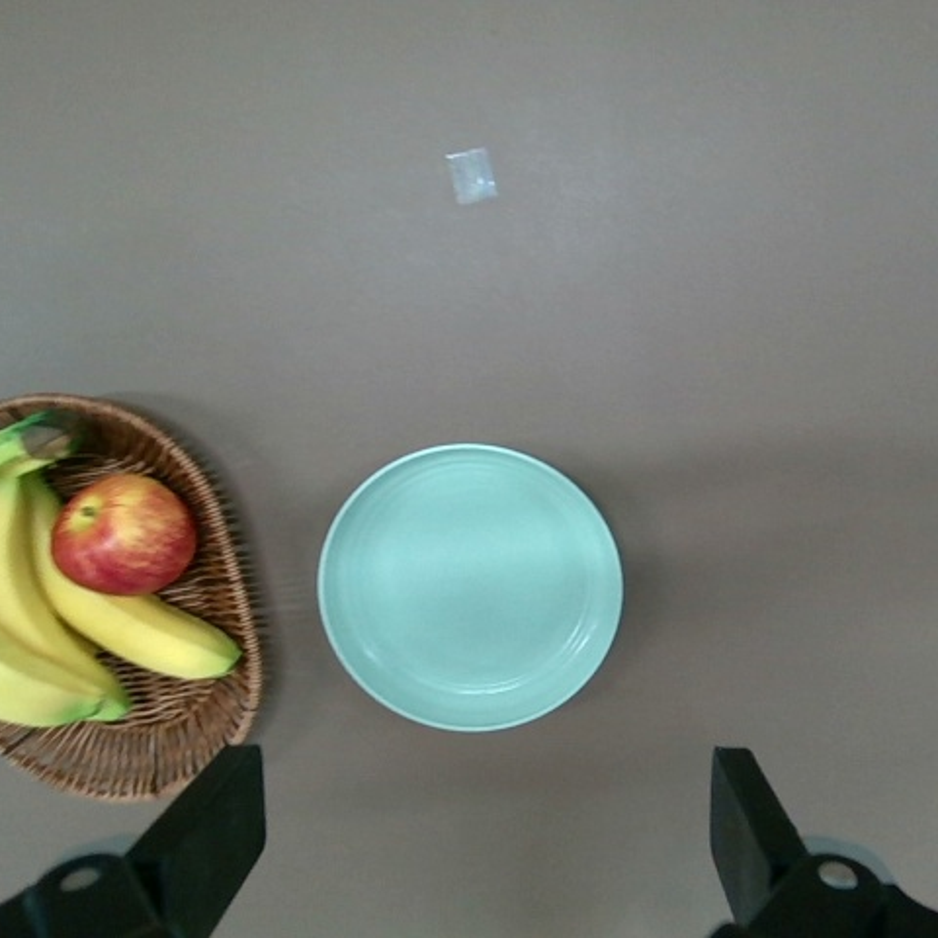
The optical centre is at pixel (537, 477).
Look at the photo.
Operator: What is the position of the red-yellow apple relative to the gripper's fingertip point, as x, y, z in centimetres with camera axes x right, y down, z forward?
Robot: (-23.1, -3.0, 27.8)
